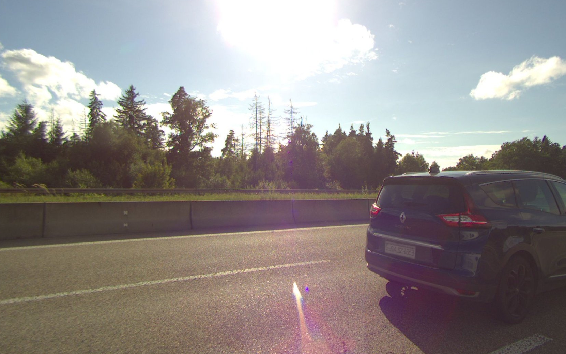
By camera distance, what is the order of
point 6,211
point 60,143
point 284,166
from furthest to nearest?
point 284,166, point 60,143, point 6,211

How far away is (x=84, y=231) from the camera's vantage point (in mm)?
8540

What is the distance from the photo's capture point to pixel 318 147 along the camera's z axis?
78966 millimetres

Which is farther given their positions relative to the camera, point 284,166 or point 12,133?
point 284,166

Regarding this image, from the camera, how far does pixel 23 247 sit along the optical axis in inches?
276

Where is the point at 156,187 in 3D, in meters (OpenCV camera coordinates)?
(-9.85, 0.77, 26.50)

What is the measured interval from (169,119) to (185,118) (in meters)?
3.22

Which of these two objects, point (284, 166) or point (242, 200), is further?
point (284, 166)

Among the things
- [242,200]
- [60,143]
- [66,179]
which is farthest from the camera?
[60,143]

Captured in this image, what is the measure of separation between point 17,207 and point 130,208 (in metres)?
2.42

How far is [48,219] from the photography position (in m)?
8.37

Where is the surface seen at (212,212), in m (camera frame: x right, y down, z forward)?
(-2.16, 1.05, 10.33)

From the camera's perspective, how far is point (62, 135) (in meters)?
66.3

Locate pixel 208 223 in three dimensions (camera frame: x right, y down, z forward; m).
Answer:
(-2.21, 1.35, 10.07)

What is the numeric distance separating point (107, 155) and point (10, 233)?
6164 cm

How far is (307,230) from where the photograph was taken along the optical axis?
2704mm

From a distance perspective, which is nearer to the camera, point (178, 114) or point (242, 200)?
point (242, 200)

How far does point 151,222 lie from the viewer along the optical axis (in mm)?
9378

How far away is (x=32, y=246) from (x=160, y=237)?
8.06 feet

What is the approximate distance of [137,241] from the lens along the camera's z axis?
7.55 m

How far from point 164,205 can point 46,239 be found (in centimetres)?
284

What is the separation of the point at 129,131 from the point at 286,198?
64.6 metres

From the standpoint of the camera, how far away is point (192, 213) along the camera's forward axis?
10.1 metres
